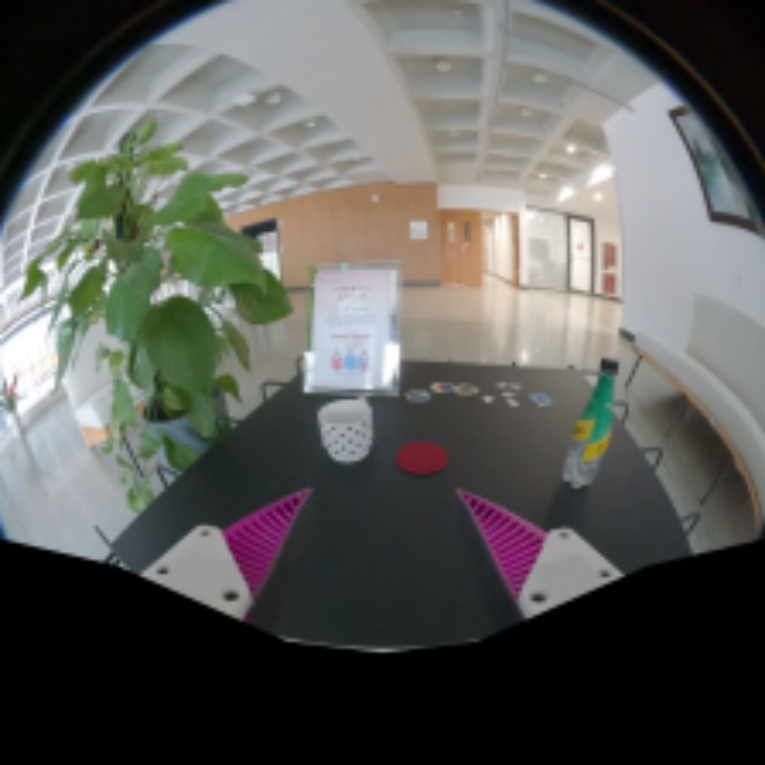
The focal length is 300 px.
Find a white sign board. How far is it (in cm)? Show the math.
Position in the image: (353, 329)
Edges: (312, 329), (397, 329)
Apparent size = 397 - 312 = 85 px
Real size: about 21.7 cm
Depth = focal length * real size / apparent size = 300 * 21.7 / 85 = 76.6 cm
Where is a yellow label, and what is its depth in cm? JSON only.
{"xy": [595, 445], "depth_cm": 34.5}
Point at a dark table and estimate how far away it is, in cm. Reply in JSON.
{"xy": [384, 541], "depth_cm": 33.5}
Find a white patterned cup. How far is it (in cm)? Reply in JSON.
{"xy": [346, 432], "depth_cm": 46.3}
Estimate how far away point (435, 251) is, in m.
6.608
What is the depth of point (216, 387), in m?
0.838
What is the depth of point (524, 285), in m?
6.230
